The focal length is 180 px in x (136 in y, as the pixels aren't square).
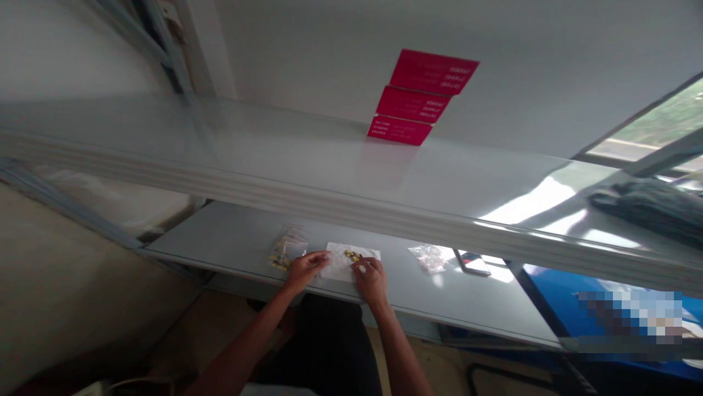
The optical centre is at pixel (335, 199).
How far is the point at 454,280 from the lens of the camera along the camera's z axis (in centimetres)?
53.2

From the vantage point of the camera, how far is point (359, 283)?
44.8 cm

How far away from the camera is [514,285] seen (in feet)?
1.796

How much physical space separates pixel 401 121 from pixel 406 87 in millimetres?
62

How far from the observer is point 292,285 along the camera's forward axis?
1.285 ft

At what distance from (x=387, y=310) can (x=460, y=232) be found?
0.370 metres

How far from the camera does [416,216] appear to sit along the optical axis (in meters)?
0.159

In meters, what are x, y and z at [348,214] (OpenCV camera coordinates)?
(0.013, 0.019, 0.170)

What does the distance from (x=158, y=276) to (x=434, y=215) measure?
92.1 cm

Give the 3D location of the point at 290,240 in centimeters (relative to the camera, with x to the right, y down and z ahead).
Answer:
(-14.0, 17.1, 54.9)

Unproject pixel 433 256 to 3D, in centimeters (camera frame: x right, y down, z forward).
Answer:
(32.3, 25.1, 57.7)

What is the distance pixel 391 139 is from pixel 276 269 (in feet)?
1.649

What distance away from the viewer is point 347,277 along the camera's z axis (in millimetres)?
484

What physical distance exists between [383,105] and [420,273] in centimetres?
59.0

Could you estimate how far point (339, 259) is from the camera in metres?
0.523

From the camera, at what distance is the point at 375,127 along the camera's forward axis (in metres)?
0.322

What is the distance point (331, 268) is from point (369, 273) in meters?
0.112

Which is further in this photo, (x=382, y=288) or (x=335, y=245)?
(x=335, y=245)

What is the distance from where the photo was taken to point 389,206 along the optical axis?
15.9 centimetres
